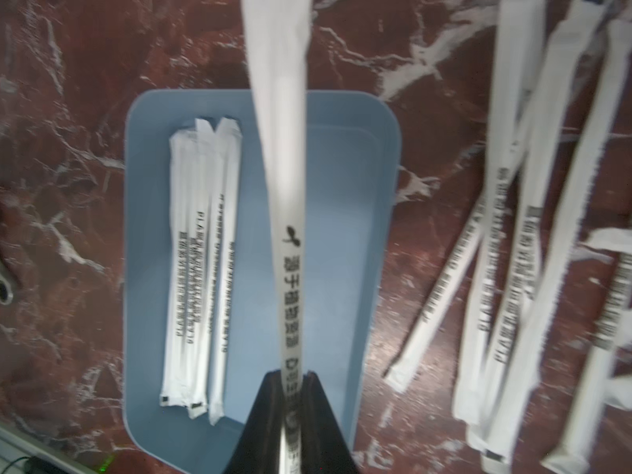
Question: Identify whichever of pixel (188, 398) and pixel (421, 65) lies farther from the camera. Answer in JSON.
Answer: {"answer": "pixel (188, 398)"}

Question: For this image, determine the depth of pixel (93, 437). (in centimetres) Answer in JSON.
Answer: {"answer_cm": 28.5}

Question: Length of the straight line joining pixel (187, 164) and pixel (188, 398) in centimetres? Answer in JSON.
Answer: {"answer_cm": 19.8}

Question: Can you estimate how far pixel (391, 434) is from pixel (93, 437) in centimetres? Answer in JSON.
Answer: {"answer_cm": 33.4}

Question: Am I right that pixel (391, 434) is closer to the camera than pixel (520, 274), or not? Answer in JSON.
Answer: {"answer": false}

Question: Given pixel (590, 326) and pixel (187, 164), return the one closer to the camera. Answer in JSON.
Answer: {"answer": "pixel (590, 326)"}

